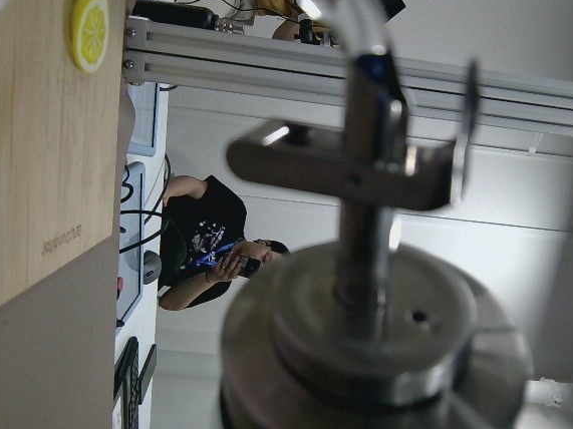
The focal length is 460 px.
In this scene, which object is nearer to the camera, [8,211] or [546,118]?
[8,211]

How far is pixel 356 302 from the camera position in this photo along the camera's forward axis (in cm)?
14.3

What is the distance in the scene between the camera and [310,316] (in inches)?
5.57

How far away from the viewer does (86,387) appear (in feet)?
1.70

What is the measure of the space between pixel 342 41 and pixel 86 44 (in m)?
0.29

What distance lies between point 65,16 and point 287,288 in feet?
0.96

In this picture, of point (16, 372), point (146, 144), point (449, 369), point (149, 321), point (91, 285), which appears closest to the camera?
point (449, 369)

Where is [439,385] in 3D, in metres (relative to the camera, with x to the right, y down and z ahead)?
(0.042, 0.047, 0.126)

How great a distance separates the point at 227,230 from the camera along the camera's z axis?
193.0 cm

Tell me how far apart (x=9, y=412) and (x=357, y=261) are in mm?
342

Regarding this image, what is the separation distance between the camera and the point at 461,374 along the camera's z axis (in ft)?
0.43

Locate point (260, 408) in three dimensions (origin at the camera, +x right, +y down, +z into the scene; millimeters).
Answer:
(-7, 53, 128)

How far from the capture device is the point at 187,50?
50.5 centimetres

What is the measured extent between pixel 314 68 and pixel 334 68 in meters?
0.02

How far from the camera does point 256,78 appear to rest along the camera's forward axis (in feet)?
1.69

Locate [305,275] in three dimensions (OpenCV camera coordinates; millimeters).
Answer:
(6, 21, 157)

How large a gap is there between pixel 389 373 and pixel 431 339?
0.02 m

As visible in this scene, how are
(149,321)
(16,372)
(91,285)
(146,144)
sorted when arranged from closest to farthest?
(16,372), (91,285), (146,144), (149,321)

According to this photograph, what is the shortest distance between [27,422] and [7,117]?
0.26 m

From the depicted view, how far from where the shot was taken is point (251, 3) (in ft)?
5.06

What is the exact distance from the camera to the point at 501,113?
1.756ft

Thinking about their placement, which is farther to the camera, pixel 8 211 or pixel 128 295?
pixel 128 295

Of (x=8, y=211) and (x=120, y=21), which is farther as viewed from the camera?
(x=120, y=21)
